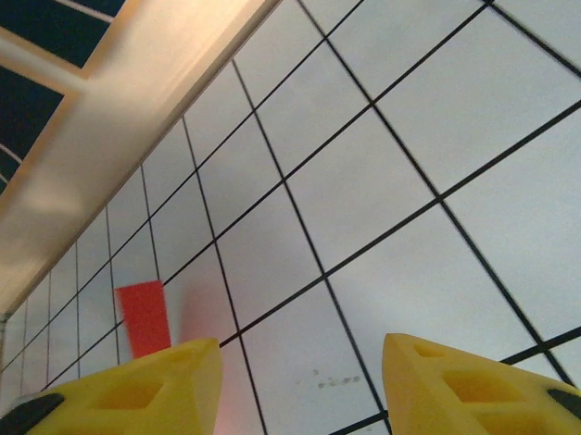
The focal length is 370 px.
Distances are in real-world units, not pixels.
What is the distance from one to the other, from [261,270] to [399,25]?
23.3 cm

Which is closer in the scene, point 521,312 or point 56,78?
point 521,312

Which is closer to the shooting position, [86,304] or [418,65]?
[418,65]

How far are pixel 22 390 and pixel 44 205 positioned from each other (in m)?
0.309

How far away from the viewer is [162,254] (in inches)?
16.82

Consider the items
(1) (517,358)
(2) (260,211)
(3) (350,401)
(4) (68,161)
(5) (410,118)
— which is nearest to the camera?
(1) (517,358)

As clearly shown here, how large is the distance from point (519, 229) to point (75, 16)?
46.0 cm

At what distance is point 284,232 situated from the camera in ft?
1.039

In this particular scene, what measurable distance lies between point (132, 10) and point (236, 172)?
216 millimetres

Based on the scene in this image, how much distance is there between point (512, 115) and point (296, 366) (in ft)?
0.737

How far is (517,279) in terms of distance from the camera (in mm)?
199

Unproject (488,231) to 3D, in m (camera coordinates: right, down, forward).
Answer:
(0.117, 0.009, 0.214)

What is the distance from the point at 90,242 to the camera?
1.856ft

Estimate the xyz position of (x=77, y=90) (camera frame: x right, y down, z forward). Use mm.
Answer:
(-261, -156, 447)

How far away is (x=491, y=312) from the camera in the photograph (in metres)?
0.203

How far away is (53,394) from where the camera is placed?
0.213 ft

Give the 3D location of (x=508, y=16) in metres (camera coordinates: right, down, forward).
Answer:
(0.144, -0.133, 0.240)

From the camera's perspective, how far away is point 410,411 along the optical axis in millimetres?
71

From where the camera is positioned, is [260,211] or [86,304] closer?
[260,211]

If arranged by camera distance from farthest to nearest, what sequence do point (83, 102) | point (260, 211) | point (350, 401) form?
point (83, 102)
point (260, 211)
point (350, 401)

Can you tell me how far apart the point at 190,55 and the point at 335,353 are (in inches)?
15.23

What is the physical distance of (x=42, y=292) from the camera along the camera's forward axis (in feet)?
2.116

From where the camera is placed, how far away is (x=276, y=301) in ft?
0.991
